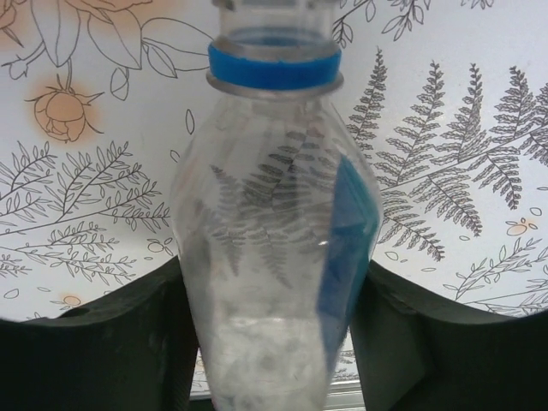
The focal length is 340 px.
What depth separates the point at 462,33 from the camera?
0.321 feet

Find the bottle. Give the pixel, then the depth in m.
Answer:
(265, 214), 0.080 m

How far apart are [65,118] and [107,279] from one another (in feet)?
0.276

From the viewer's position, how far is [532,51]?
0.101m

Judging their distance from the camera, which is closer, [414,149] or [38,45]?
[38,45]

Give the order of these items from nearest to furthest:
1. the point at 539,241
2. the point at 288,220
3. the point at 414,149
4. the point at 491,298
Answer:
the point at 288,220 → the point at 414,149 → the point at 539,241 → the point at 491,298

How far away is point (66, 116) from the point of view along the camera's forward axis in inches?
4.43

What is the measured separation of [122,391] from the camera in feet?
0.208

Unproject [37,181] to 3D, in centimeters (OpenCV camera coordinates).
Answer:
(-9.0, -1.0, 12.9)

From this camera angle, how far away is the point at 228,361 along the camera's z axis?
9.5cm

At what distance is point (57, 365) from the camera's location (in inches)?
1.83

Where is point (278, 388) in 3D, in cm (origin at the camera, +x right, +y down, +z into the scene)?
(0.2, 5.4, 9.8)

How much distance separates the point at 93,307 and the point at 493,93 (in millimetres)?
133

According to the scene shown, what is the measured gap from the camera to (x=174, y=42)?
99 mm

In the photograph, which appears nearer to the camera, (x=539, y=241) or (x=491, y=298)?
(x=539, y=241)

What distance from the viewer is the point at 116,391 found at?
61 millimetres

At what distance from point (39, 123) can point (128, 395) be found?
96mm

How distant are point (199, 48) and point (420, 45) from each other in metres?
0.067
